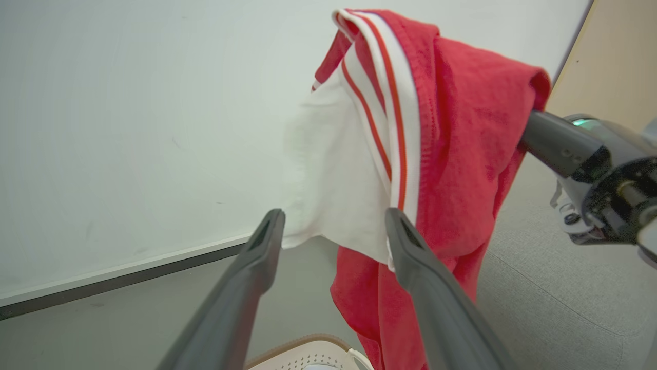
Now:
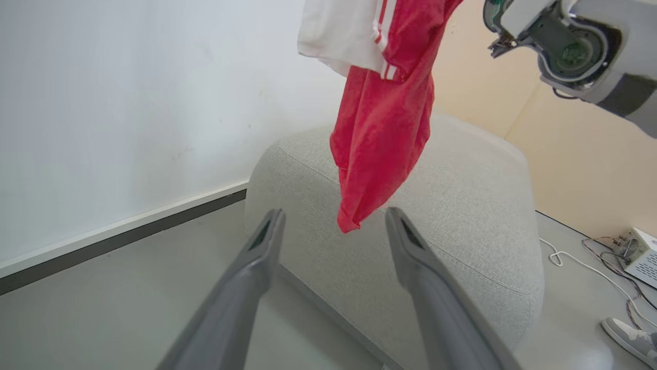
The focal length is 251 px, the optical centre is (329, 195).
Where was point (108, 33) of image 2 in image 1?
[281, 108]
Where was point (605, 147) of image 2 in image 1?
out of view
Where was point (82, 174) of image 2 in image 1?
[255, 195]
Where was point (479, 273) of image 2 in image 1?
[565, 306]
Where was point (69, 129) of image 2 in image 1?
[253, 167]
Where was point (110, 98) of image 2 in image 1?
[277, 148]
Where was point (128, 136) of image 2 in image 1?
[283, 172]
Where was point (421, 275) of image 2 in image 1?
on the gripper
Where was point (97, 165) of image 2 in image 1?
[263, 190]
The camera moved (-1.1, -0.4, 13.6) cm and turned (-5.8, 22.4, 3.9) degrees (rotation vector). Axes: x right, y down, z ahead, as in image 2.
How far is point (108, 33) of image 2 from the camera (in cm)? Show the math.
In image 1: (281, 108)
Lens distortion: too large to triangulate
Depth by eye ≈ 37.8 cm
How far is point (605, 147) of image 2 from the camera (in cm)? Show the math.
In image 1: out of view, so can't triangulate
Depth by eye ≈ 116.3 cm
